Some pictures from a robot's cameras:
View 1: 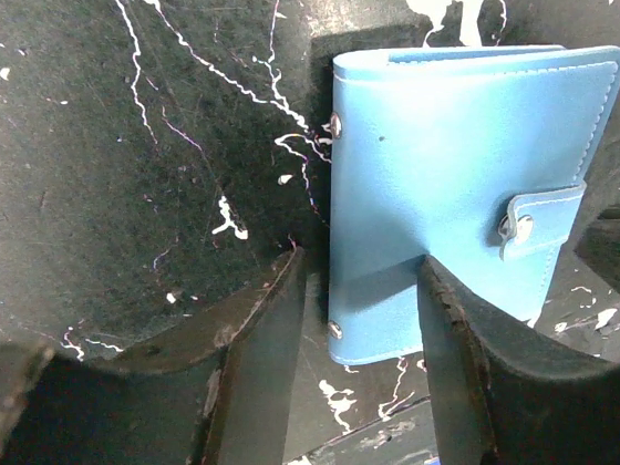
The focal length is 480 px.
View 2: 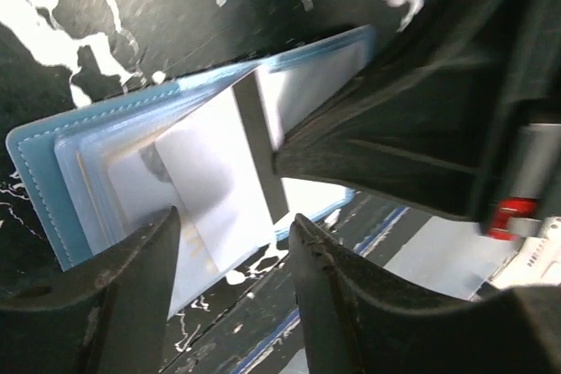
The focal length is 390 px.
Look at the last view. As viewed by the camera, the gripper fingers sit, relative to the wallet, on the right.
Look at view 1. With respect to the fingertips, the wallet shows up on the right side of the frame.
